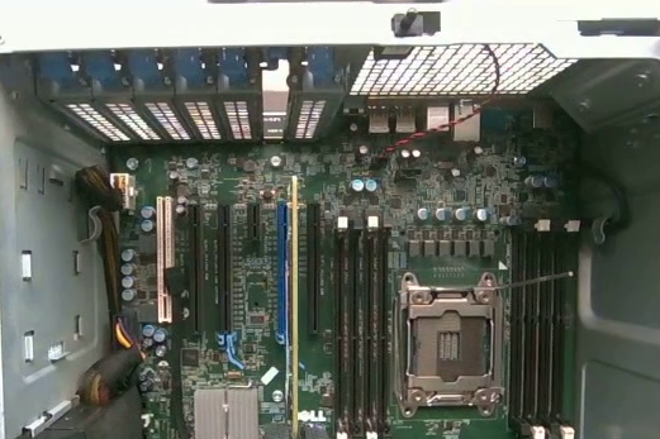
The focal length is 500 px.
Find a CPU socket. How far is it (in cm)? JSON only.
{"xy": [449, 325], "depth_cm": 34.9}
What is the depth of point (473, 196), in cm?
34.9
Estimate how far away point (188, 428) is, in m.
0.356
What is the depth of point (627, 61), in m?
0.217
